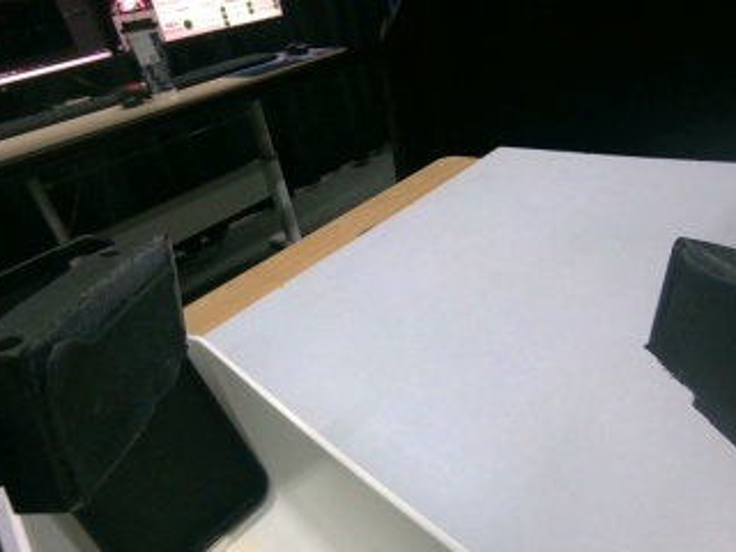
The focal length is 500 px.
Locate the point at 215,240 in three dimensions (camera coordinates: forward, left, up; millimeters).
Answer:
(2217, 672, 157)

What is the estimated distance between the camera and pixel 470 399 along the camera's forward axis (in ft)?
1.044

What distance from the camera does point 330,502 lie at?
20.9cm

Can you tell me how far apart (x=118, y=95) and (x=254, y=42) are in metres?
0.917

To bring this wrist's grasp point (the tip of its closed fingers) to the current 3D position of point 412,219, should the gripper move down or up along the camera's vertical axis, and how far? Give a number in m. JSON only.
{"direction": "up", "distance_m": 0.066}

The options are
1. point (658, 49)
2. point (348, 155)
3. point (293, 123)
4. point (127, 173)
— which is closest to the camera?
point (658, 49)

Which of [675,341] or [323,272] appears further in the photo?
[323,272]

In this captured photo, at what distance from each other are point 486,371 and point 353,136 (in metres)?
2.447

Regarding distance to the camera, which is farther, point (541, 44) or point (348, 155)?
point (348, 155)

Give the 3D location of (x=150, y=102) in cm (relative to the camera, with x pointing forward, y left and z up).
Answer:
(128.0, 55.2, 44.2)

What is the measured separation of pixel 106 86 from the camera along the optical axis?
1.505 m

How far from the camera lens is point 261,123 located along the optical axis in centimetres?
177.0

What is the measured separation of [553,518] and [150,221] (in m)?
1.721

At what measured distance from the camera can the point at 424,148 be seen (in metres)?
1.599

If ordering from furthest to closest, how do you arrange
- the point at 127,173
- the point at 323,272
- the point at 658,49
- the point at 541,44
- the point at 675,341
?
1. the point at 127,173
2. the point at 541,44
3. the point at 658,49
4. the point at 323,272
5. the point at 675,341

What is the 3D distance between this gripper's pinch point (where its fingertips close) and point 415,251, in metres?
0.391

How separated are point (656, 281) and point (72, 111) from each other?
143.5cm

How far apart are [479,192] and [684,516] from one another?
1.393ft

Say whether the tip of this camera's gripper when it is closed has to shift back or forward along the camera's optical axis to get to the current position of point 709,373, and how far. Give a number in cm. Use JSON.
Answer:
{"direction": "back", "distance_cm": 3.2}

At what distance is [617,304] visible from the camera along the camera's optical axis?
1.203ft

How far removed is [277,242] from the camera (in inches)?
81.90

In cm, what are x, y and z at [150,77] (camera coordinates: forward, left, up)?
(123.7, 53.4, 49.0)

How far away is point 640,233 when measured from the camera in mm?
444

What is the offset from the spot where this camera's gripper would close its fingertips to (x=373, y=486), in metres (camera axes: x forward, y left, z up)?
(0.054, 0.011, -0.068)

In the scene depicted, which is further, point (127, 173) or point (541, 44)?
point (127, 173)

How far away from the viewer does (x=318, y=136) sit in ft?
8.210

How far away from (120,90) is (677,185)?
1435 mm
